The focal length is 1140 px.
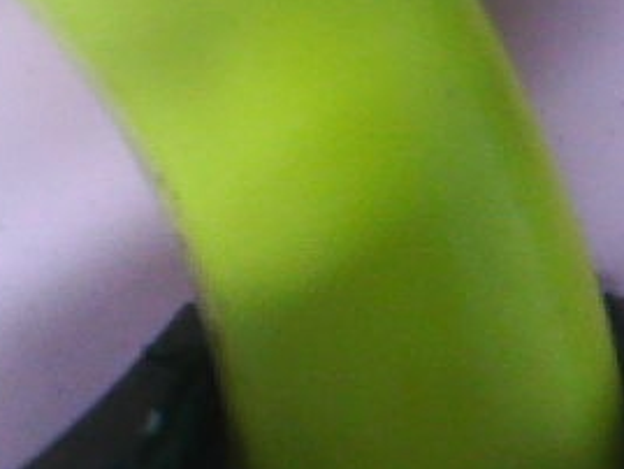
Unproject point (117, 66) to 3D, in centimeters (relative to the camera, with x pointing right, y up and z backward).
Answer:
(-1.7, 1.5, -10.0)

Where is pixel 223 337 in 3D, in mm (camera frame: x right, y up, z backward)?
(-7, -9, -101)

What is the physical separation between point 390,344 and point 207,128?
0.078 ft

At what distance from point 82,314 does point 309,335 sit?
0.138ft

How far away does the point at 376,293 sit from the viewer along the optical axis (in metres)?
0.095

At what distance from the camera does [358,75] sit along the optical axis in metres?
0.094

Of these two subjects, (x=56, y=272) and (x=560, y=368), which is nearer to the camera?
(x=560, y=368)

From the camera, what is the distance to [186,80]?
0.097m

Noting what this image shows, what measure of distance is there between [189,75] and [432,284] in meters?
0.027

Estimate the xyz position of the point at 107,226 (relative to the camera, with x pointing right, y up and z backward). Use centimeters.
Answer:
(-2.3, 0.1, -13.1)

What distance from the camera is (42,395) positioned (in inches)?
5.14

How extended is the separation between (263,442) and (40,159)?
0.049m

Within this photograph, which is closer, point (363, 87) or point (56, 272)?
point (363, 87)

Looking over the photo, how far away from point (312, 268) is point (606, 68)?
0.050 metres

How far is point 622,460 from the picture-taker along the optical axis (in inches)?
3.77

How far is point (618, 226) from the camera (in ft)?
0.412

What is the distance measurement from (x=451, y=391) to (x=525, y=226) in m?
0.015

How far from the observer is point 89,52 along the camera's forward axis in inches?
3.96

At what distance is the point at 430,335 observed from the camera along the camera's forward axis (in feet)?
0.310

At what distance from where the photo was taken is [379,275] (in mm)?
95
